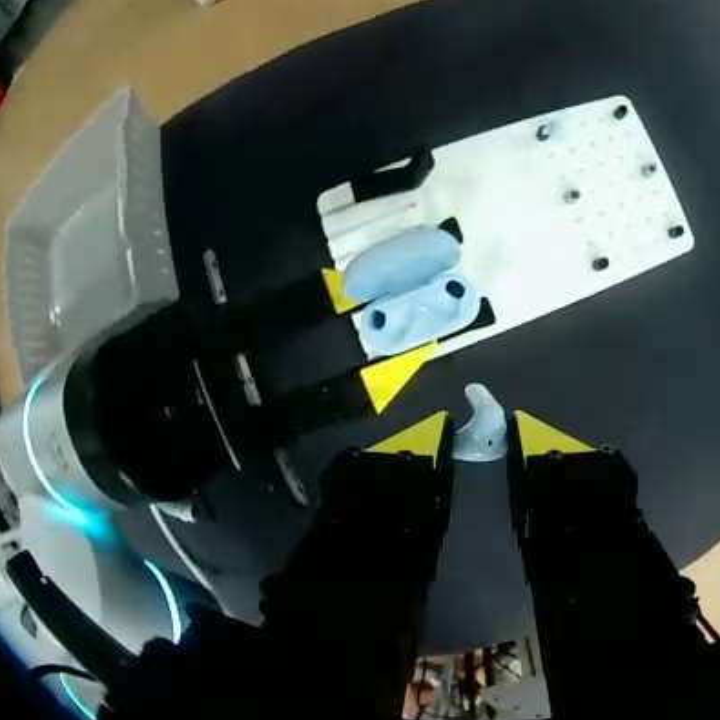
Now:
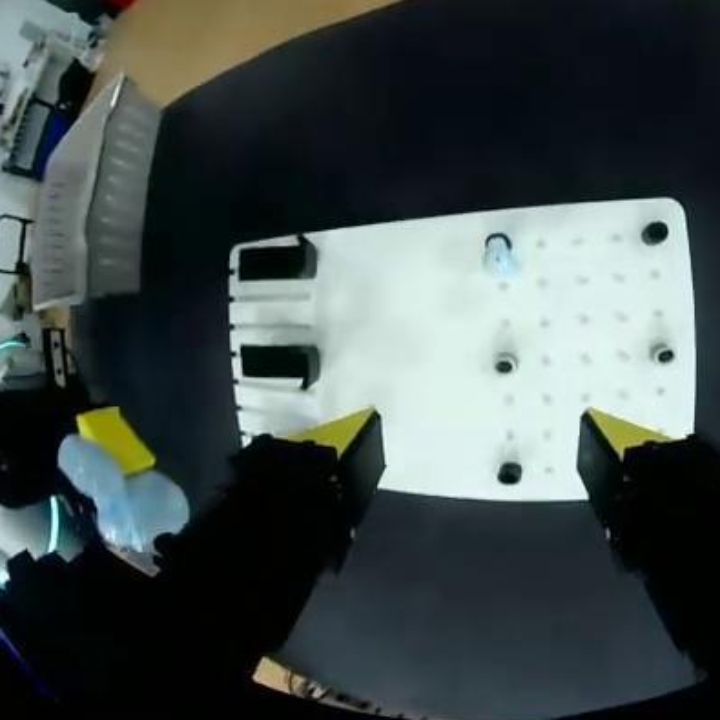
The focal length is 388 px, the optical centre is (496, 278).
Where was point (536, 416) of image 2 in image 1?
[600, 224]
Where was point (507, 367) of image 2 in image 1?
[575, 195]
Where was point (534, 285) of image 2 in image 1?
[569, 152]
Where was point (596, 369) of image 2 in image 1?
[619, 188]
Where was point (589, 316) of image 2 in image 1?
[603, 161]
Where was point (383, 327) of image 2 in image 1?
[486, 200]
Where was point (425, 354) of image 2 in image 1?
[521, 207]
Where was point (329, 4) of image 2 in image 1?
[213, 54]
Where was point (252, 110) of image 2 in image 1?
[296, 95]
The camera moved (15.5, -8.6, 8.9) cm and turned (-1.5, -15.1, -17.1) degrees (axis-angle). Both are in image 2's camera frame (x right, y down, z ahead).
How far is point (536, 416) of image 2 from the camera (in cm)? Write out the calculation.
In image 1: (600, 224)
Lens distortion: too large to triangulate
Depth ≈ 19.2 cm
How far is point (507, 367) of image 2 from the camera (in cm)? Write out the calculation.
In image 1: (575, 195)
Lens distortion: small
With the camera's turn undone = (575, 195) rotated by (1.5, 15.1, 17.1) degrees = (716, 221)
Shift in x = 716 - 507 = 209 px
Pixels from centre = 716 - 496 = 220 px
Depth = (focal length · move right - pixels from centre · move ahead) / shift = (388 · 15.5 - 220 · 8.9) / 209 = (6014 - 1958) / 209 = 4056 / 209 = 19.4 cm
